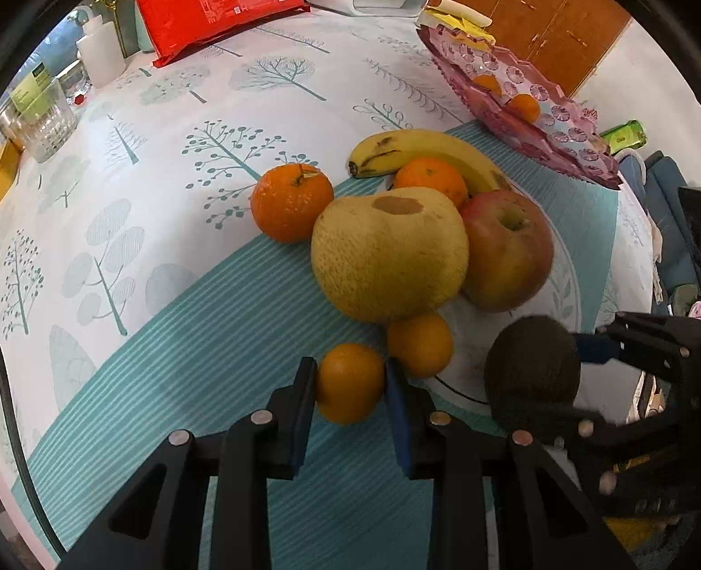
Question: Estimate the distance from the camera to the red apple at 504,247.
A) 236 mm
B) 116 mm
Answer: B

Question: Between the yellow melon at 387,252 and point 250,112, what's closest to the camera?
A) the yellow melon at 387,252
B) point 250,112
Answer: A

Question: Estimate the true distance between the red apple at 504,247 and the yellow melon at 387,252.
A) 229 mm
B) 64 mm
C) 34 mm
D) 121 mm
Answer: B

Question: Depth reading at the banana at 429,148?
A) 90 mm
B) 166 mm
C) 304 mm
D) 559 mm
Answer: B

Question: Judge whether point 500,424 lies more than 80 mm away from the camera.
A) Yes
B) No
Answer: A

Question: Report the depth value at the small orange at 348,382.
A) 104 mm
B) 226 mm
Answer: A

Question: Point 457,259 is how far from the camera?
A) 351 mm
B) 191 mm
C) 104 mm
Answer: C

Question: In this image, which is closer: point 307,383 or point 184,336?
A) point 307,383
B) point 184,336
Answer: A

